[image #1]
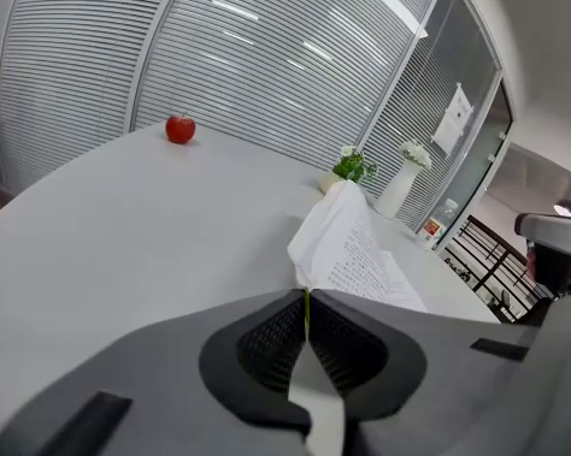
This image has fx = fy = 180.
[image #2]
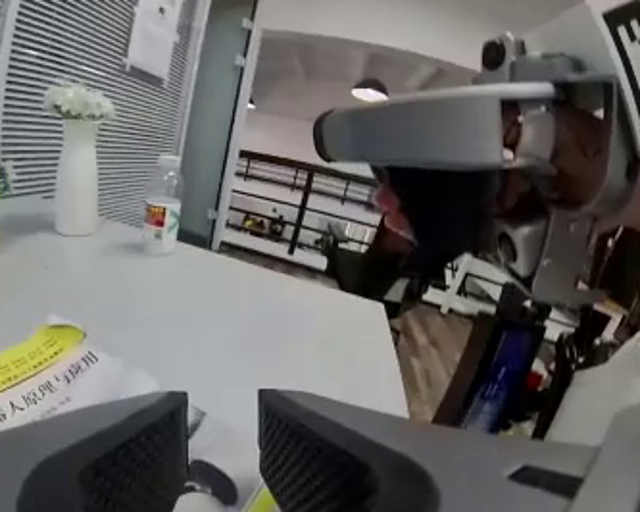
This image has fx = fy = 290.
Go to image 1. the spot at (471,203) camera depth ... 164 centimeters
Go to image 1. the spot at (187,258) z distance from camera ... 20 centimeters
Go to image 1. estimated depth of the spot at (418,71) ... 65 centimeters
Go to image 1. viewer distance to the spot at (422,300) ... 29 centimeters
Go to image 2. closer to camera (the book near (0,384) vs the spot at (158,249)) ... the book near (0,384)
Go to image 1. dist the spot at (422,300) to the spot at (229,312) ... 37 centimeters
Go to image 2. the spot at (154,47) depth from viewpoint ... 100 centimeters
